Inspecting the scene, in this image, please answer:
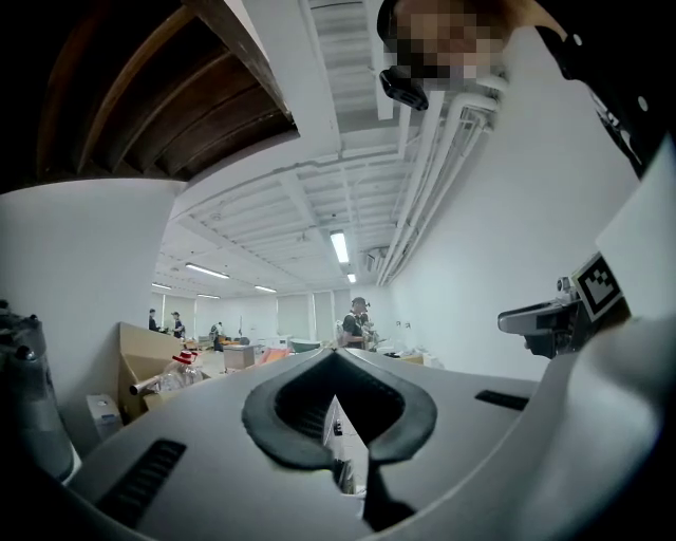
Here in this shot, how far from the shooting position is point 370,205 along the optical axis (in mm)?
2067

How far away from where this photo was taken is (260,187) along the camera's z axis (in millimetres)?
1584

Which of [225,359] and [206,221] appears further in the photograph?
[225,359]

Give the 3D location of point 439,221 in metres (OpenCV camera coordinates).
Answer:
(1.329, -0.620, 1.749)

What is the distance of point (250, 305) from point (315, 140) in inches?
195.89

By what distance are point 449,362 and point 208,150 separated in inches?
141.89

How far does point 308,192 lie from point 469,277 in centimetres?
199.1

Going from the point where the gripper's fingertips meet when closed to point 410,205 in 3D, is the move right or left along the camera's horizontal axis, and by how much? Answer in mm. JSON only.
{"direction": "right", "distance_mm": 785}

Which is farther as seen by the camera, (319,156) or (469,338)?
(469,338)

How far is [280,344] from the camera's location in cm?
512.2

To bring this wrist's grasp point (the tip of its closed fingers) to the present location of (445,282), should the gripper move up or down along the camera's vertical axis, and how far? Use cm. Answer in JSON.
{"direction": "down", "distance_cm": 10.6}

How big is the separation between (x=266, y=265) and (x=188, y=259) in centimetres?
183.5

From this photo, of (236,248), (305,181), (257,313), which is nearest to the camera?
(305,181)

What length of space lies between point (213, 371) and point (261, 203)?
4.421 metres

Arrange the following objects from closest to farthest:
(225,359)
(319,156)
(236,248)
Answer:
1. (319,156)
2. (236,248)
3. (225,359)

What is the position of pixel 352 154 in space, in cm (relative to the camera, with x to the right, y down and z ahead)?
(14.0, -90.3, 108.0)

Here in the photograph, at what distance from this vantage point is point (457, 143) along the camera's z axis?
0.878 metres

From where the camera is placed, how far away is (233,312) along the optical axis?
4.519 m

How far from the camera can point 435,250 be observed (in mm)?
1993

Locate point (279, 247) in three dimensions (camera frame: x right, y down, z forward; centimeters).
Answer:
(-110.3, -45.6, 308.9)

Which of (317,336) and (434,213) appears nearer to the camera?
(434,213)

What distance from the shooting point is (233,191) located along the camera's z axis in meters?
1.276

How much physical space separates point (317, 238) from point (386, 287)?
3.103 metres

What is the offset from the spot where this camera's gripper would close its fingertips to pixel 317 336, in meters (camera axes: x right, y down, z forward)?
(-0.538, 2.020, 4.657)

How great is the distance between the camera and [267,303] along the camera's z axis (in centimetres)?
482.8

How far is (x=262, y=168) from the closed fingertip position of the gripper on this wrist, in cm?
146.8

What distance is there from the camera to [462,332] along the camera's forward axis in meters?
1.498
